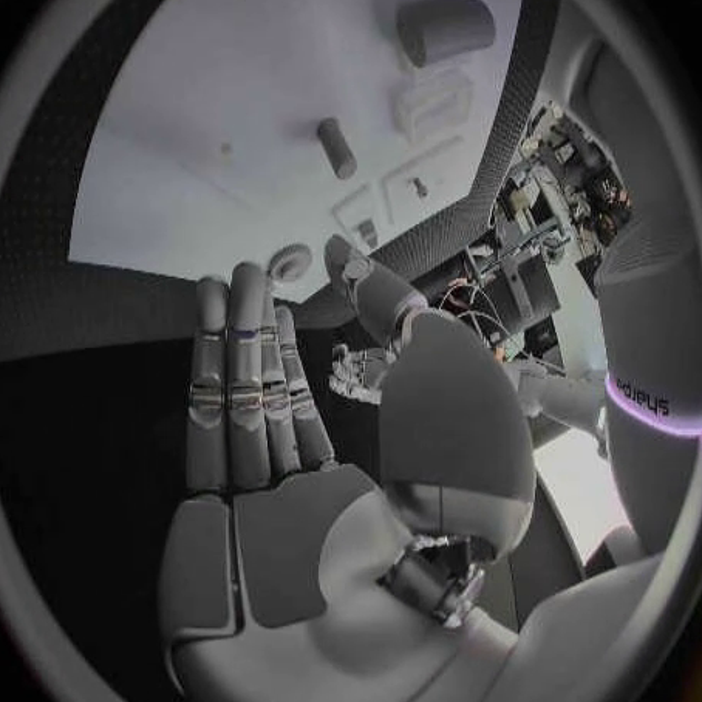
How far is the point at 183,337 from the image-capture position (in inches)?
11.81

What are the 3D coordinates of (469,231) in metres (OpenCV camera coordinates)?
(0.347, -0.276, 0.511)

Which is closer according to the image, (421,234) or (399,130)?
(399,130)

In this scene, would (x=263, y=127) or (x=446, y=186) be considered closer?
(x=263, y=127)

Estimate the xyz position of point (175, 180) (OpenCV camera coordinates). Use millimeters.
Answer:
(-121, -96, 92)

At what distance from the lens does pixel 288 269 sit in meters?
0.261

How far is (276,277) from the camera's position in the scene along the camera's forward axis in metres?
0.265

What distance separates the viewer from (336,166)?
4.52 inches

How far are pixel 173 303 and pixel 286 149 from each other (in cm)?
22.0

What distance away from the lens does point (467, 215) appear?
0.410m

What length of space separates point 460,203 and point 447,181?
0.382ft

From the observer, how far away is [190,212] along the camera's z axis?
0.124 meters

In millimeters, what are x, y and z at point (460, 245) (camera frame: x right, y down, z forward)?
(363, -278, 601)

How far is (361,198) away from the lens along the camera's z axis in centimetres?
22.2

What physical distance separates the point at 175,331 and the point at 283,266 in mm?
212

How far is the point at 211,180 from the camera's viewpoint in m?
0.108

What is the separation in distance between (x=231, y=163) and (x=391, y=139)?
14.6 centimetres

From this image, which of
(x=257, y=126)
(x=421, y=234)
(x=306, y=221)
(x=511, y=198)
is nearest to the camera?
(x=257, y=126)

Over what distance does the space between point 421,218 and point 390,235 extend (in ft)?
0.210

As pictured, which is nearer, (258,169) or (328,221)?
(258,169)

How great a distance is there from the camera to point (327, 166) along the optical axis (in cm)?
15.9

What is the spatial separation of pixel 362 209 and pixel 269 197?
12.5 cm

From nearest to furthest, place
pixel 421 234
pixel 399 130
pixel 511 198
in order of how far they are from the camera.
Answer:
pixel 399 130
pixel 421 234
pixel 511 198
